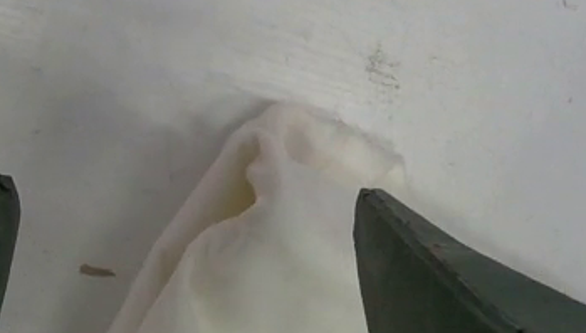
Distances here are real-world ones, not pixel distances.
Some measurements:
- the spot at [103, 197] to the spot at [313, 98] dist: 8.5 centimetres.
- the spot at [79, 0] depth: 21.6 centimetres.
- the spot at [311, 115] or the spot at [103, 197] nearer camera: The spot at [103, 197].
- distance between the spot at [343, 274] and the spot at [74, 246]: 11.0 centimetres.
